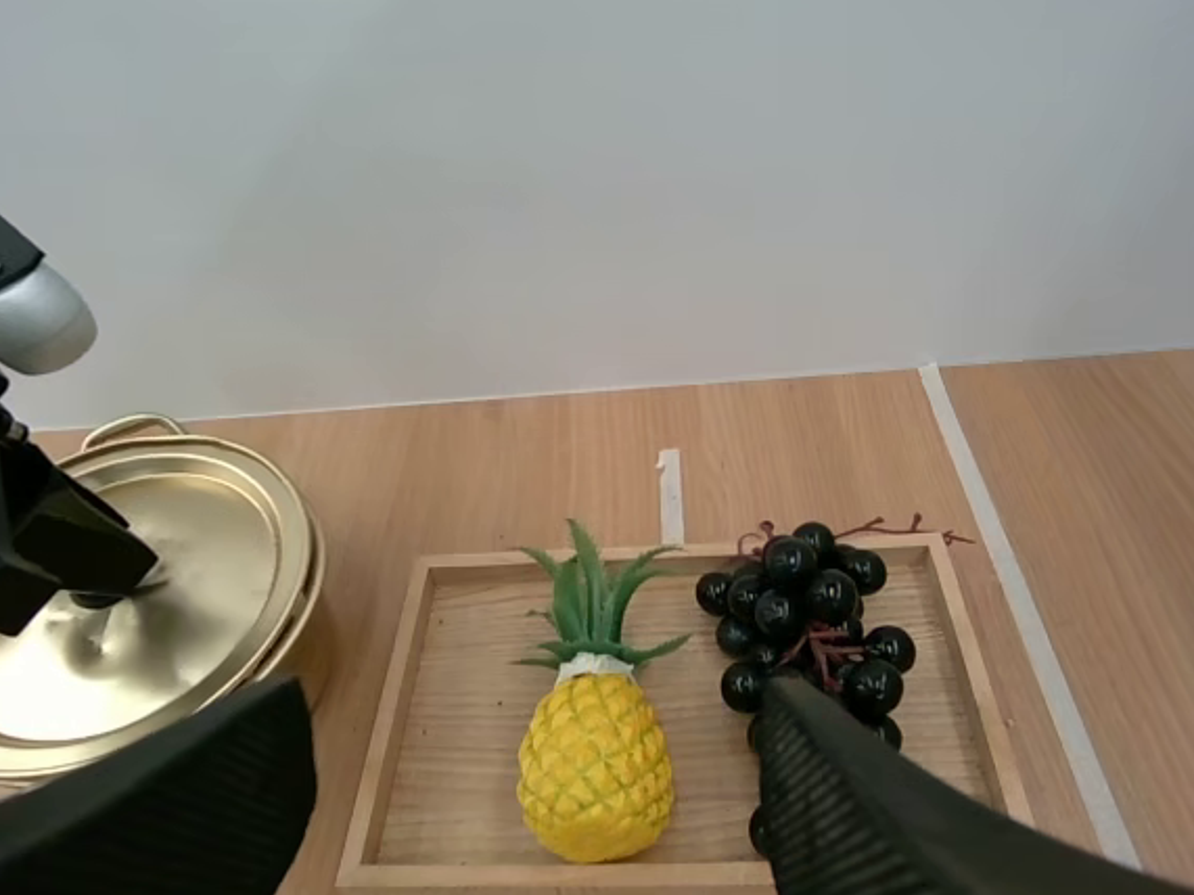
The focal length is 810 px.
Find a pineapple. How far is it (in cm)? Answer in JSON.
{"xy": [594, 766], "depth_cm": 28.1}
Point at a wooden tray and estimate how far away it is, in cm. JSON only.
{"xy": [438, 839], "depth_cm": 32.7}
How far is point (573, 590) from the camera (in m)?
0.334
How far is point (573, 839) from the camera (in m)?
0.283
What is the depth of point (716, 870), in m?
0.294
